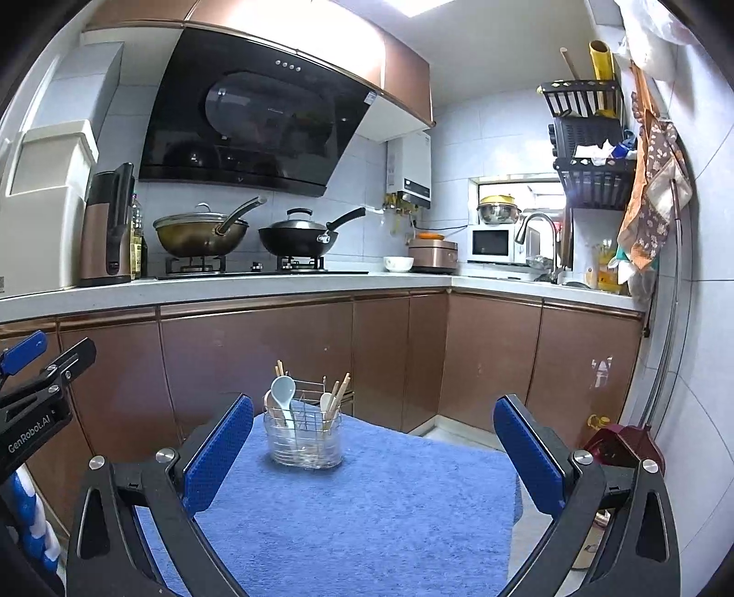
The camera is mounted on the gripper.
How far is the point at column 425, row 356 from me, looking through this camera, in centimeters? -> I'd estimate 122.3 centimeters.
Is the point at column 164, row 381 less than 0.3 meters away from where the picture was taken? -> Nope.
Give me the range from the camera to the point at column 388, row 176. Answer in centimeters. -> 165.3 centimeters from the camera.
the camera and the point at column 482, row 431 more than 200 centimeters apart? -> Nope.
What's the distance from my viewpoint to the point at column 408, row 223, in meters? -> 1.904 meters, roughly.
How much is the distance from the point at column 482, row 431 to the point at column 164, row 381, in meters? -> Roughly 1.304 meters in a straight line.
